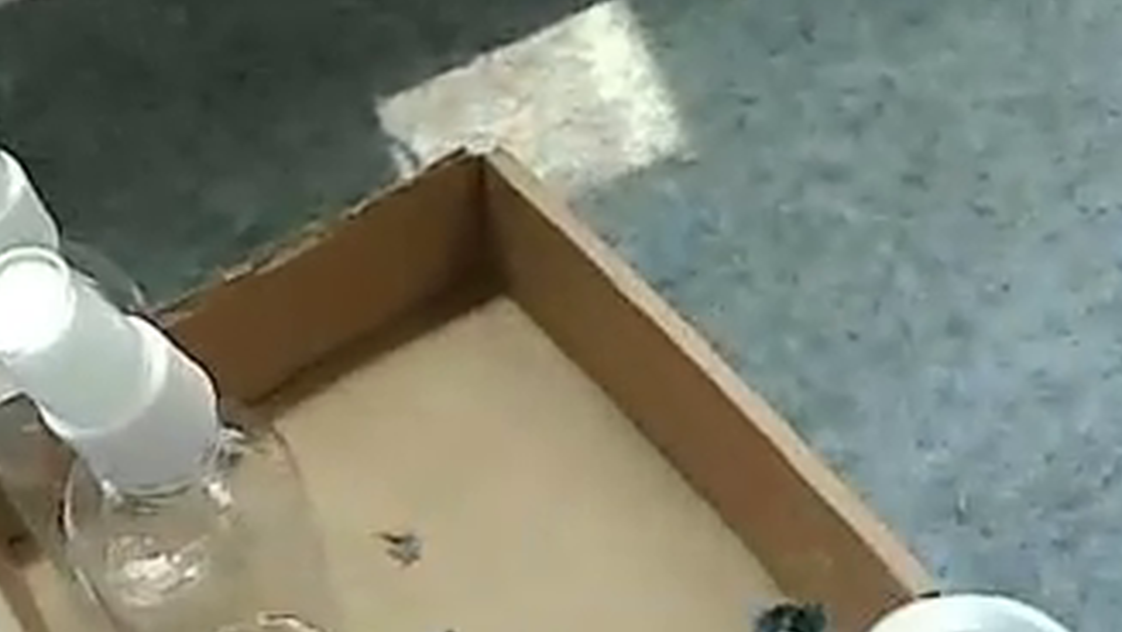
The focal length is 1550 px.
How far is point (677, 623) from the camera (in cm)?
33.8
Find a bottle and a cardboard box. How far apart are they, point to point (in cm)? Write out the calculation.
Bottle: pixel (183, 513), depth ≈ 25.5 cm
Cardboard box: pixel (543, 475), depth ≈ 36.1 cm
Gap across the image ≈ 6.3 cm
Depth gap = 36.1 - 25.5 = 10.6 cm
Total distance = √(gap across the image² + depth gap²) = √(6.3² + 10.6²) = 12.3 cm
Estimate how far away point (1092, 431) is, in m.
0.361
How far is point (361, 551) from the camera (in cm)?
35.3
